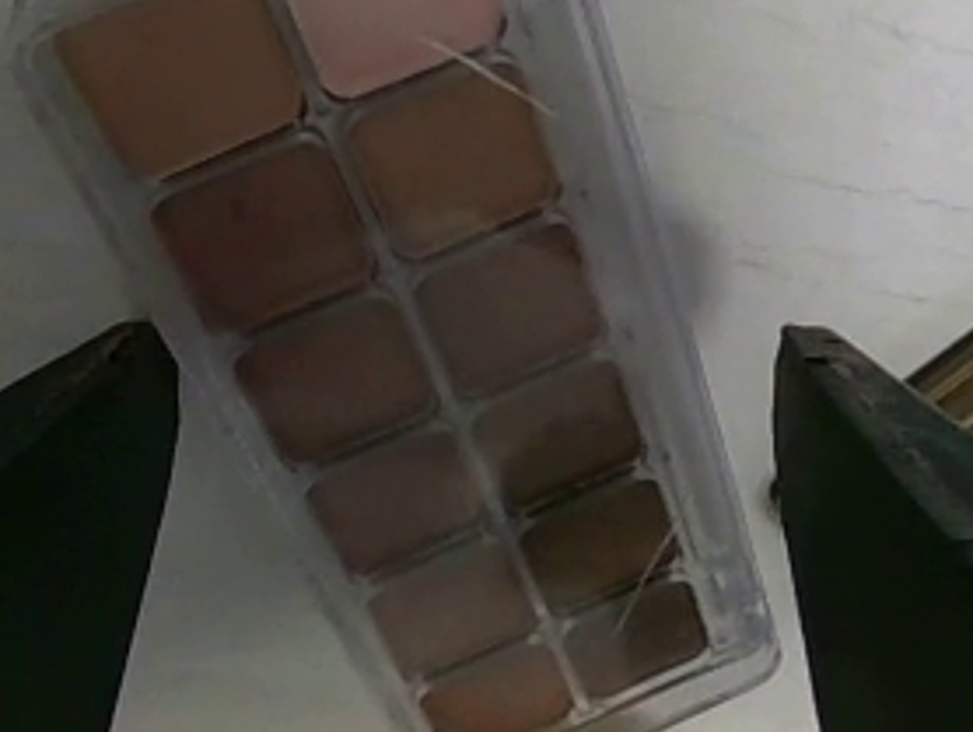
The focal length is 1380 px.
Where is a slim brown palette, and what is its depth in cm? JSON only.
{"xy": [327, 96], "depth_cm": 13.8}
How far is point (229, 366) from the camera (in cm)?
15.2
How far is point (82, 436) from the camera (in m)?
0.118
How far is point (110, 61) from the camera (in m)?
0.130
